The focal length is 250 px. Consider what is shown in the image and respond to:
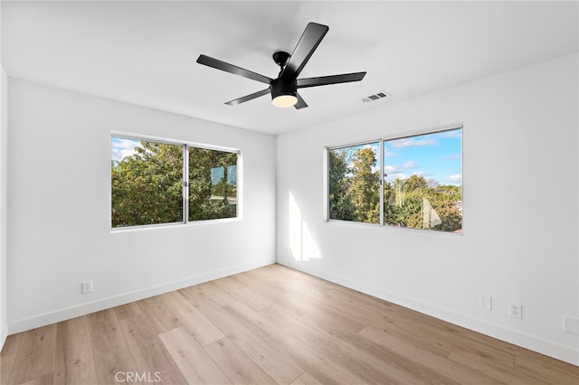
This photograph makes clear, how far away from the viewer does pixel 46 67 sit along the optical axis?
216 cm

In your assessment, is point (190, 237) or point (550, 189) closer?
point (550, 189)

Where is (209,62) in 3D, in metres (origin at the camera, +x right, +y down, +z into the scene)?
(-0.51, -0.83, 1.58)

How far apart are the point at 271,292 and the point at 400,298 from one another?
1.62 meters

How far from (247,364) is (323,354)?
632 millimetres

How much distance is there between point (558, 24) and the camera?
163cm

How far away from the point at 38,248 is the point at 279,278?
2.84m

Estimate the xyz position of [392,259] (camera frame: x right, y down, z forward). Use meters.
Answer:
(1.27, 0.83, 3.05)

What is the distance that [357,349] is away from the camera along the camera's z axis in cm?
214

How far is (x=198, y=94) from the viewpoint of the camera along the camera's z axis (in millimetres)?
2750

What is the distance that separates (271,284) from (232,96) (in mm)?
2607

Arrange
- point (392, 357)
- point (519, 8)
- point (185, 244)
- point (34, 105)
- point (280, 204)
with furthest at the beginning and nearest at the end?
point (280, 204) > point (185, 244) > point (34, 105) > point (392, 357) > point (519, 8)

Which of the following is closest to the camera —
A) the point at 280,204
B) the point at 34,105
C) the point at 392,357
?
the point at 392,357

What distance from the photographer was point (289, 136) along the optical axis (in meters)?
4.42

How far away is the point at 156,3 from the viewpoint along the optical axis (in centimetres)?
145

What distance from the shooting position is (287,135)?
14.7 ft

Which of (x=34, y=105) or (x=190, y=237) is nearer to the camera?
(x=34, y=105)

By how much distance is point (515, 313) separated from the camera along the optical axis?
7.26 feet

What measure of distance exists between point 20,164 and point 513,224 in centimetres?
467

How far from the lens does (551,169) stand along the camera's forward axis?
2.06 m

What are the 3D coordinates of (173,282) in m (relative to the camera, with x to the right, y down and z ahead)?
(-1.60, 1.24, 3.38)

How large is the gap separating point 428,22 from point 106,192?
348cm
